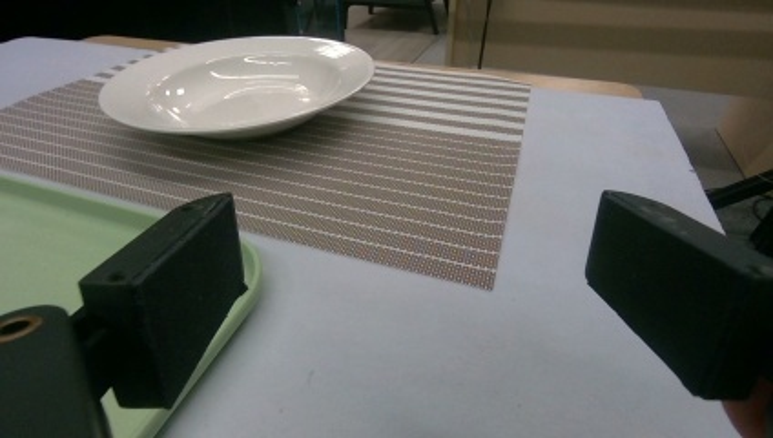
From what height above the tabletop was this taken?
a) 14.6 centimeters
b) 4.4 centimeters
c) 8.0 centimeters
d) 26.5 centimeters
a
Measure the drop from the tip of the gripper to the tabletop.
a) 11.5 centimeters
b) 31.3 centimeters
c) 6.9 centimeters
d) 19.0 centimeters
c
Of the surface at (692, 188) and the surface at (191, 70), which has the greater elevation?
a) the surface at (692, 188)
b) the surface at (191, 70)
b
